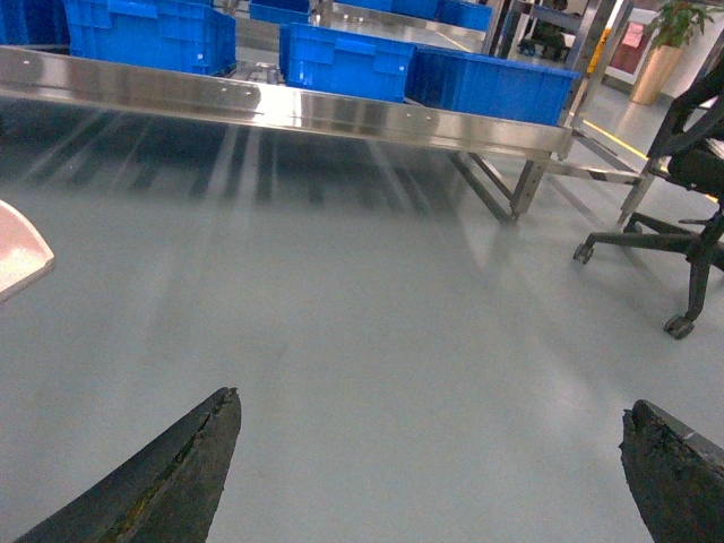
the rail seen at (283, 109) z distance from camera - 3.7 ft
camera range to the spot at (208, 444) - 0.3 ft
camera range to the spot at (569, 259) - 5.3 ft
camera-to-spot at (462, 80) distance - 4.0 ft
